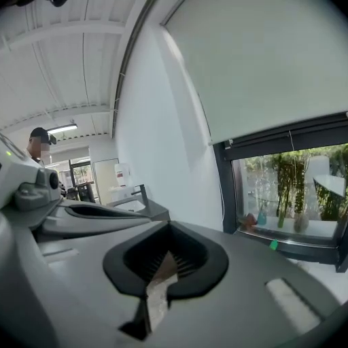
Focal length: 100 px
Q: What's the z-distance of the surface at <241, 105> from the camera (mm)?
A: Approx. 353 mm
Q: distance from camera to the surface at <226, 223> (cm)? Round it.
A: Approx. 61 cm
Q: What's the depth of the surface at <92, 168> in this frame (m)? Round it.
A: Approx. 2.91 m
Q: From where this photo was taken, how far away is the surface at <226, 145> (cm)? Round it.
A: Approx. 55 cm
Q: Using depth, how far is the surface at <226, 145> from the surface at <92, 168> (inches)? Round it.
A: Approx. 154 in
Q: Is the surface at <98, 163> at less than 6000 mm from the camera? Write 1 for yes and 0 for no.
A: 1
